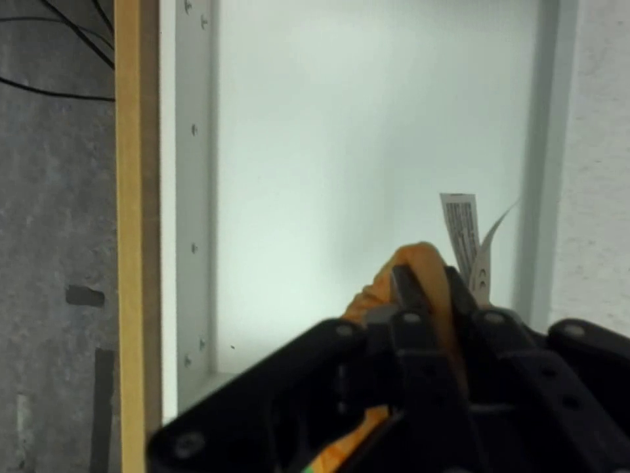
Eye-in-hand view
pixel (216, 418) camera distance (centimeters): 9
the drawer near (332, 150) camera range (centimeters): 44
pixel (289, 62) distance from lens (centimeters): 43
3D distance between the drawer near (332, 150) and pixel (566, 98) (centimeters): 21
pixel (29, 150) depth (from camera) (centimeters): 117
